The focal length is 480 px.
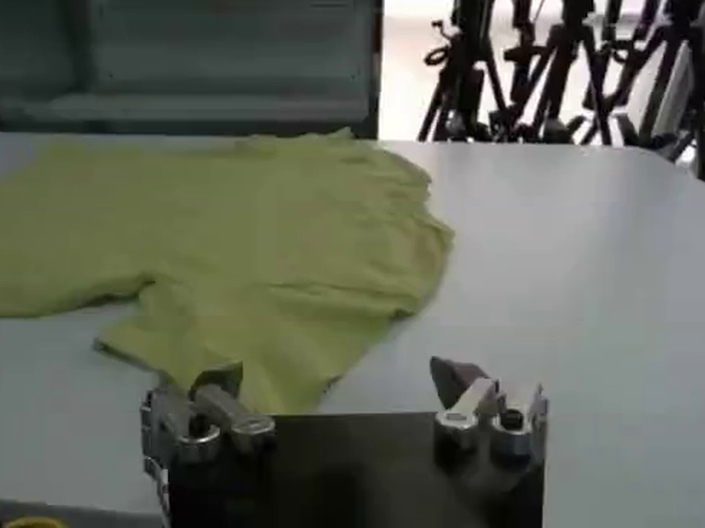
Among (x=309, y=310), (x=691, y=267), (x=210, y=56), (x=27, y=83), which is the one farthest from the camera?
(x=210, y=56)

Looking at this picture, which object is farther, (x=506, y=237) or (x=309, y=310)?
(x=506, y=237)

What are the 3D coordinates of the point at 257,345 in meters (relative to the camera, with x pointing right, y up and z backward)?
(-0.058, -0.050, -0.289)

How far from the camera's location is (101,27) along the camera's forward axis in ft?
4.754

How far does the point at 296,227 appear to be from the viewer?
44.6 cm

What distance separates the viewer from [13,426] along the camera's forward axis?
23.8cm

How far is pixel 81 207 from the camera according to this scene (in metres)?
0.477

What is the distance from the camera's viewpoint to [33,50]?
49.43 inches

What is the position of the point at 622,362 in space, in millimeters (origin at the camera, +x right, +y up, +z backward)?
(162, -59, -292)

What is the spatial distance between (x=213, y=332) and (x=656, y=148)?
4.593 ft

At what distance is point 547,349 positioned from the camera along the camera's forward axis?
0.991 ft

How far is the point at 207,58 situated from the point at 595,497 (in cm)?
157.3

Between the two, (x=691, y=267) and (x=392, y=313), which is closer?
(x=392, y=313)

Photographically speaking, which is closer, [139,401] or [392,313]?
[139,401]

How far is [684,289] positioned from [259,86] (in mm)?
1271

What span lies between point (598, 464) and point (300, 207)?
345mm

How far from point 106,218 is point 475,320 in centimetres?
35.7

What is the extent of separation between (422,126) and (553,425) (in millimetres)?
1385

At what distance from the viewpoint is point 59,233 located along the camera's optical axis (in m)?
0.426

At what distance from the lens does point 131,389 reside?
26.3 cm

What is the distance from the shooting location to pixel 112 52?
1.478m

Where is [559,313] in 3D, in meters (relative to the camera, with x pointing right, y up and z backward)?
(0.143, -0.035, -0.337)

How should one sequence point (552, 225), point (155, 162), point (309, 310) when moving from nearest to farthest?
point (309, 310), point (552, 225), point (155, 162)
